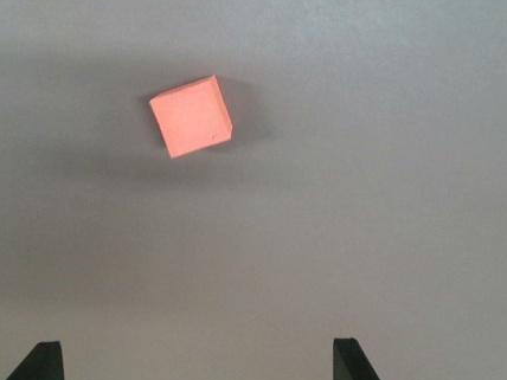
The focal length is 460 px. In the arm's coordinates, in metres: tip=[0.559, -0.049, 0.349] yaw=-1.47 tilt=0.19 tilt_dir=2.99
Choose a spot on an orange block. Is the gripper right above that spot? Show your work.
Orange block: pixel (191, 113)
Where the gripper would land: (231, 139)
Offset right in the picture ≈ -0.036 m
Offset up in the picture ≈ 0.037 m
Picture right, in the arm's axes = (cos(yaw), sin(yaw)) = (cos(-1.47), sin(-1.47)) = (0.101, -0.995)
Picture up, in the arm's axes = (-sin(yaw), cos(yaw)) = (0.995, 0.101)
Move = offset right × picture right + offset up × picture up = -0.036 × (0.101, -0.995) + 0.037 × (0.995, 0.101) = (0.033, 0.040) m
Target = tip + move = (0.559, -0.049) + (0.033, 0.040) = (0.592, -0.009) m
Length of the move = √(0.033² + 0.040²) = 0.052 m
Lined up (within 0.02 m)? 0.052 ≥ 0.02, so no
